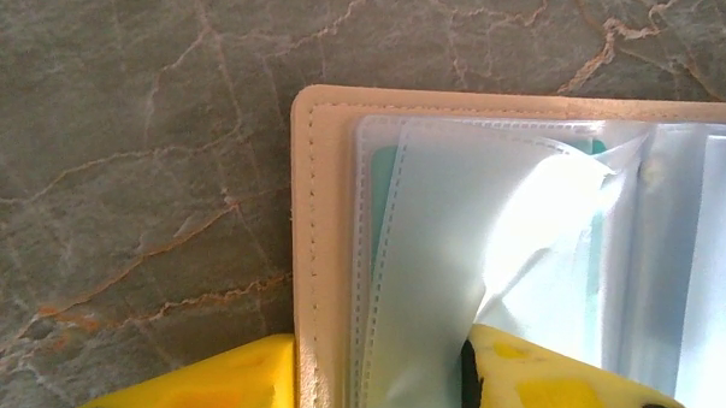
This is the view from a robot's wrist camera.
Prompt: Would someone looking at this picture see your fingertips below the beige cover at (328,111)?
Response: Yes.

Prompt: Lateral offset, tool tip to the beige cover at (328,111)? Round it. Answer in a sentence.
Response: The left/right displacement of the beige cover at (328,111) relative to the tool tip is 1 centimeter to the left.

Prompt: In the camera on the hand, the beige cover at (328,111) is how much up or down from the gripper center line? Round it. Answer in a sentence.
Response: Measured in the wrist cam image, the beige cover at (328,111)'s vertical distance from the end effector's aim line is 4 centimeters up.

